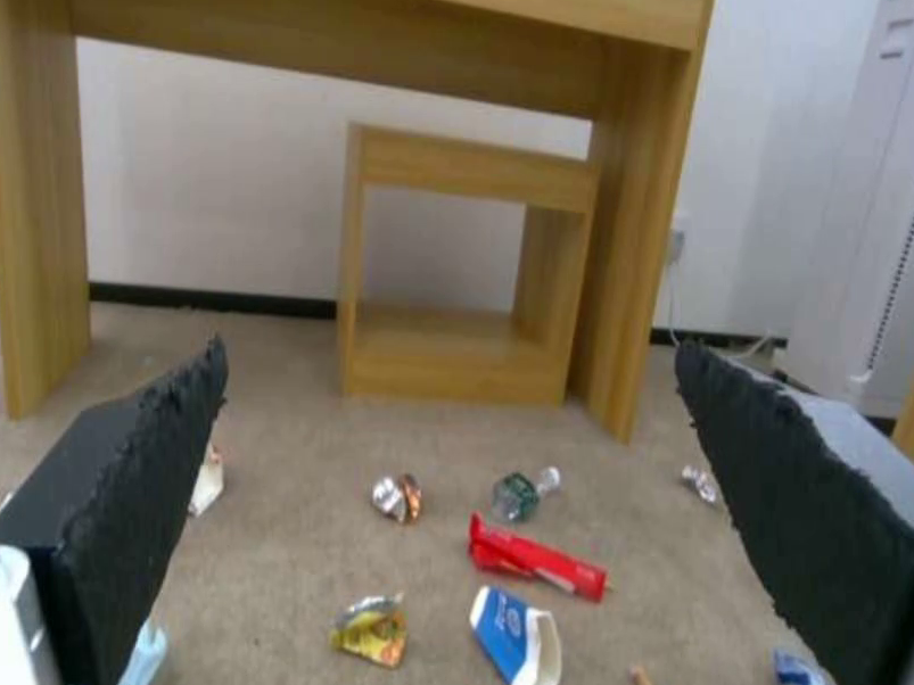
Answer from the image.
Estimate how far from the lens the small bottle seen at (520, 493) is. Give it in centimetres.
Somewhere near 97.8 cm.
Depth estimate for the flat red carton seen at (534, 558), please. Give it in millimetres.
Maybe 850 mm.
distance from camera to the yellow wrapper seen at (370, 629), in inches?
Approximately 27.6 in.
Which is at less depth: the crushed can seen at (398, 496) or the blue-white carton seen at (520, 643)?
the blue-white carton
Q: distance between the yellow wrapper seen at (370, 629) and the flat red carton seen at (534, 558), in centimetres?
~28.8 cm
